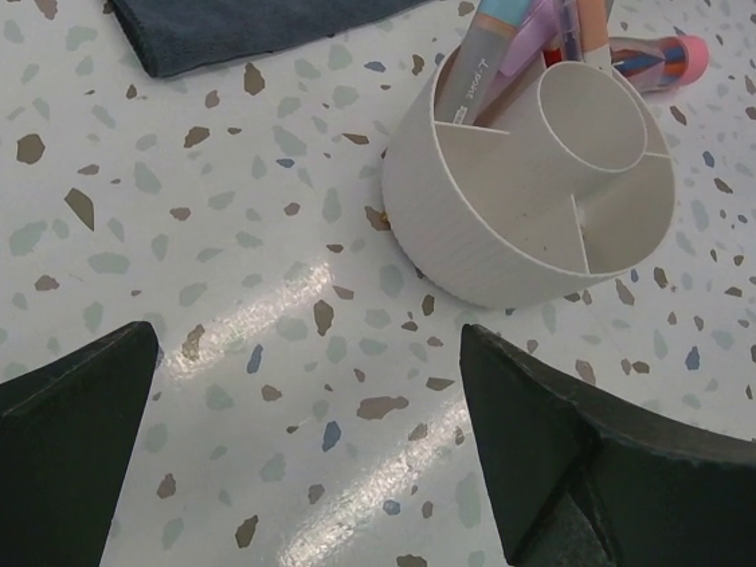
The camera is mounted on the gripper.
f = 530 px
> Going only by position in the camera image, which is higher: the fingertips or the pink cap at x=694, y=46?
the pink cap at x=694, y=46
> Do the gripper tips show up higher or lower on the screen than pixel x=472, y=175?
lower
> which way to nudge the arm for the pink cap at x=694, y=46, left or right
right
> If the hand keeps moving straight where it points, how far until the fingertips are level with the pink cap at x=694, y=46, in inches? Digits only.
12.7
